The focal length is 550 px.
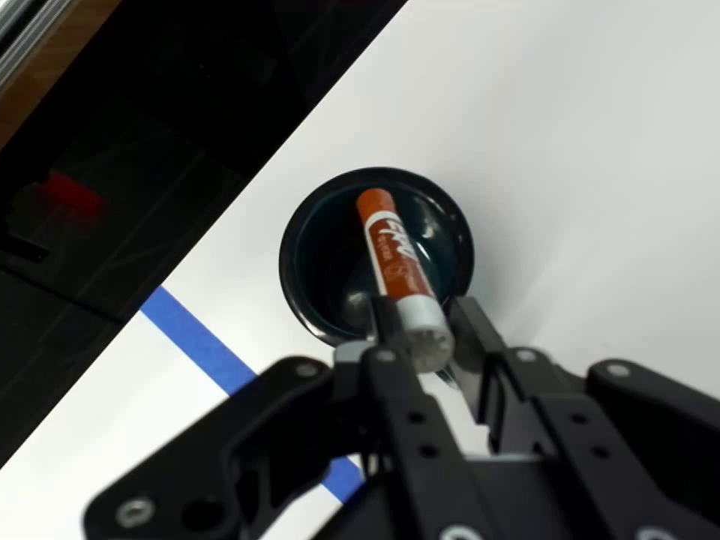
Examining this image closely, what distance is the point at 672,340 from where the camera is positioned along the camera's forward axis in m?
0.360

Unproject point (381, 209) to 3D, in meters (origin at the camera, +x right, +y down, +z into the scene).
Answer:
(0.009, -0.026, 0.236)

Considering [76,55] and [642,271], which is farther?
[76,55]

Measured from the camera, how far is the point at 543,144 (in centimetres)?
39.6

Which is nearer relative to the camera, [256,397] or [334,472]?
[256,397]

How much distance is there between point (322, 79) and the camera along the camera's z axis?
4.326ft

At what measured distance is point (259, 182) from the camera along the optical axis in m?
0.409

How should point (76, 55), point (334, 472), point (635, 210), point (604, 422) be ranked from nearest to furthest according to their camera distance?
1. point (604, 422)
2. point (334, 472)
3. point (635, 210)
4. point (76, 55)

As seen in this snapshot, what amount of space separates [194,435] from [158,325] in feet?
1.039

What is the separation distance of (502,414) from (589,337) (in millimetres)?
263

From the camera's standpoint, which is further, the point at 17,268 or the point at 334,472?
the point at 17,268

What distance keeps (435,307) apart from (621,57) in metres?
0.323

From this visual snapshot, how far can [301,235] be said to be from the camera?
29.9cm

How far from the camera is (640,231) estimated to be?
0.377 m

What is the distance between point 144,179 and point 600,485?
1.395 meters

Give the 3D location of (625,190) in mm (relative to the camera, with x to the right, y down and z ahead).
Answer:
(178, -54, 384)

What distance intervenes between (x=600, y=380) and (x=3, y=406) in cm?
150.4

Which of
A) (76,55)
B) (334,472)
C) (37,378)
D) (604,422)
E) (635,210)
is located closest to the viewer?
(604,422)

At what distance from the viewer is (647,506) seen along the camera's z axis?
7.7 centimetres

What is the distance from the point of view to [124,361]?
0.388 metres

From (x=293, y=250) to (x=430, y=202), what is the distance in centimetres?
7.8

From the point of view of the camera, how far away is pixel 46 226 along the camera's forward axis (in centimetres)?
132.9

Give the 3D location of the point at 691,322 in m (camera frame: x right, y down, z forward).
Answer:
(0.208, 0.033, 0.362)
